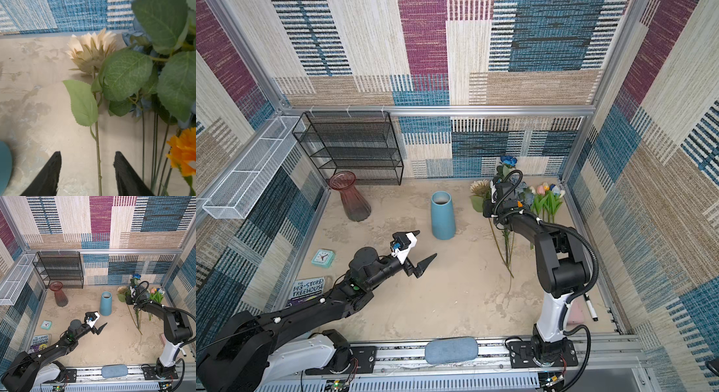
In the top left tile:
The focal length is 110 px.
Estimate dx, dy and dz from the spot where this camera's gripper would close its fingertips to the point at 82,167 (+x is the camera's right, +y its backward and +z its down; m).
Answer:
(-0.015, -0.083, 0.055)

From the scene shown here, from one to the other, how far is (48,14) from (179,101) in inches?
13.23

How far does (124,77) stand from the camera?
9.4 cm

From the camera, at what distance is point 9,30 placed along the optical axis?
1.044ft

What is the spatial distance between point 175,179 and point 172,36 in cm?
17.4

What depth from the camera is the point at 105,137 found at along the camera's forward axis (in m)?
0.19

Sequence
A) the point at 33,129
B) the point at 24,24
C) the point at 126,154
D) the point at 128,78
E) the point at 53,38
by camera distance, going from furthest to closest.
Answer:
the point at 24,24 → the point at 53,38 → the point at 33,129 → the point at 126,154 → the point at 128,78

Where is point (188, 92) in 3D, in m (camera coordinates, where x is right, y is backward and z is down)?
(0.067, -0.089, -0.004)

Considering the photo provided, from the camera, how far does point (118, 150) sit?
18.2cm

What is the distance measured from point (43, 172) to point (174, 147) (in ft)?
0.37

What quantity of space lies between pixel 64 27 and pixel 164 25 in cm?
29.4

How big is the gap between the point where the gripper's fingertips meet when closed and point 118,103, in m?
0.09

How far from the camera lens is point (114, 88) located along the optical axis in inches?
4.01

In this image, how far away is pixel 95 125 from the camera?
19.1 cm

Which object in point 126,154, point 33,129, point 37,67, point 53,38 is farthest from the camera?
point 53,38

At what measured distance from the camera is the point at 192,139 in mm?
111

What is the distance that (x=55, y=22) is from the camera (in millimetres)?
291

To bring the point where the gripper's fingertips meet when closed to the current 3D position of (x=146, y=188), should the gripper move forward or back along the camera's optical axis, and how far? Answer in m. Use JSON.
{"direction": "back", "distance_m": 0.031}

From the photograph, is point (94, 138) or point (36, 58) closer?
point (94, 138)

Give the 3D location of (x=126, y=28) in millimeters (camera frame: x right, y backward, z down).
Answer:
(73, -293, -170)

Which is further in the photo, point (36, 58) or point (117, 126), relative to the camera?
point (36, 58)

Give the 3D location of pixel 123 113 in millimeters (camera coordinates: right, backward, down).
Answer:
(37, -168, 22)

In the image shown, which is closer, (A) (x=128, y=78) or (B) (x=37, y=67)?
(A) (x=128, y=78)

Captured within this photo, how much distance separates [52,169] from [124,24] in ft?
1.06

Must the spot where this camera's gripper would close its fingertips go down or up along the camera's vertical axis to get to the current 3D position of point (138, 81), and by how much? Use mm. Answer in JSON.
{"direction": "up", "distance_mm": 62}

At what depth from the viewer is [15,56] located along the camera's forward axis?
0.27 meters

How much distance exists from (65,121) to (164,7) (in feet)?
0.63
